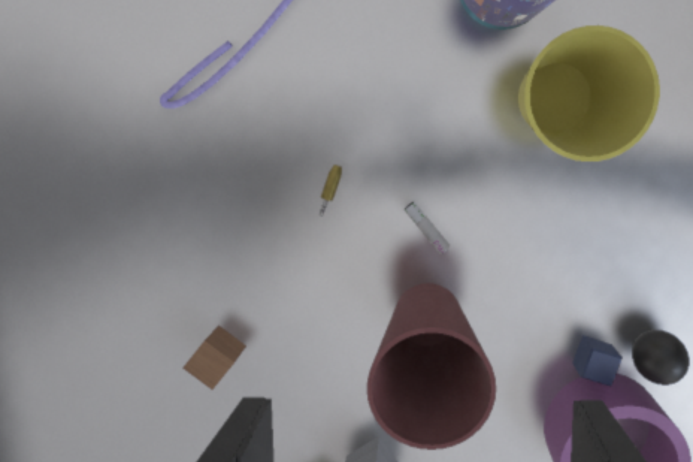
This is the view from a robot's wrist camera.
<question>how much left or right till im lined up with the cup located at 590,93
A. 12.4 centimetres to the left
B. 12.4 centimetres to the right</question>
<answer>B. 12.4 centimetres to the right</answer>
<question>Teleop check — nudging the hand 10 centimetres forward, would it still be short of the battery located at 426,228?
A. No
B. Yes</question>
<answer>B. Yes</answer>
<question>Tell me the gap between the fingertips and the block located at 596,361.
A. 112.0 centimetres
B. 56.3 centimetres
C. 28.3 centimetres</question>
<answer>C. 28.3 centimetres</answer>
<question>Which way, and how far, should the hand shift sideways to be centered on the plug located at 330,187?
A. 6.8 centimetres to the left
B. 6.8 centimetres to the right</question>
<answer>A. 6.8 centimetres to the left</answer>
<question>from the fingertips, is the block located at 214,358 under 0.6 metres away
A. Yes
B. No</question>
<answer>A. Yes</answer>
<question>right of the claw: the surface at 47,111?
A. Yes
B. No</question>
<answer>B. No</answer>
